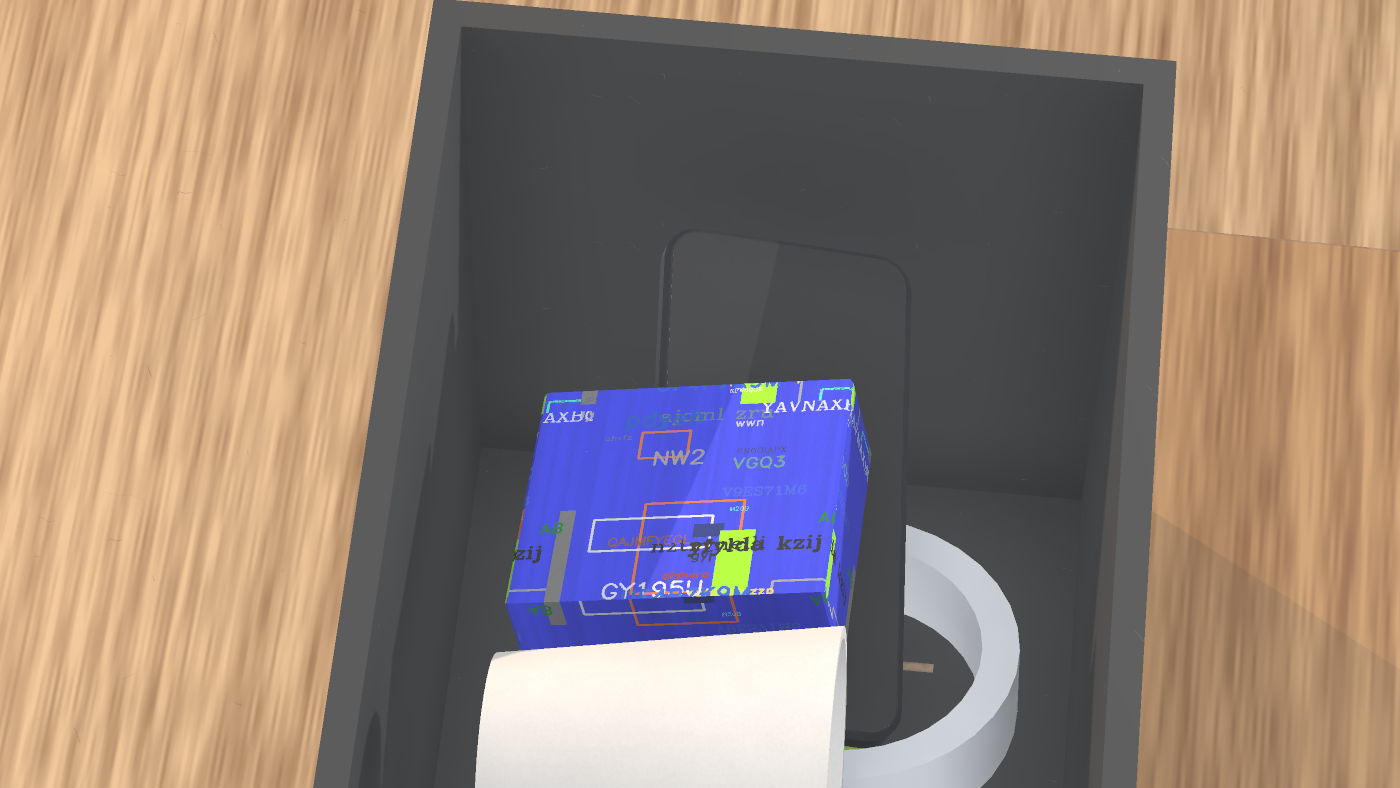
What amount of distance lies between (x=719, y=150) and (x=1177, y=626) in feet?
0.747

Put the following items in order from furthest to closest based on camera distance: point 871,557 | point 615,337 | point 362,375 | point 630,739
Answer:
1. point 362,375
2. point 615,337
3. point 871,557
4. point 630,739

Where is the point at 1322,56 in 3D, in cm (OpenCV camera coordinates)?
(32.7, -17.8, 265.3)

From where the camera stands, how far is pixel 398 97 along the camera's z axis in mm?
2632

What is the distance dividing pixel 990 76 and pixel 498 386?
225 millimetres

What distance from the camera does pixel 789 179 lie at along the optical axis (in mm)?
1398

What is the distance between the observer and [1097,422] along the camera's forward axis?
4.778 feet

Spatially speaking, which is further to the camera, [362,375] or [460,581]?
[362,375]

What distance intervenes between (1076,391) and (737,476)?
0.187 metres

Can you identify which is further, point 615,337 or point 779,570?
point 615,337

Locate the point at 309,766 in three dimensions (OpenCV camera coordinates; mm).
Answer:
(-188, 179, 2423)

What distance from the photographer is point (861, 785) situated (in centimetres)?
131.5

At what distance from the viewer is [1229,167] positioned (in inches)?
102.94

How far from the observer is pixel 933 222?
1.409 meters

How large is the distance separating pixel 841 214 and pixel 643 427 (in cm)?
10.7

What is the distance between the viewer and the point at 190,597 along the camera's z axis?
2.472 meters

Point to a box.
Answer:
[690, 513]

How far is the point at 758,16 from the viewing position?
2662 mm
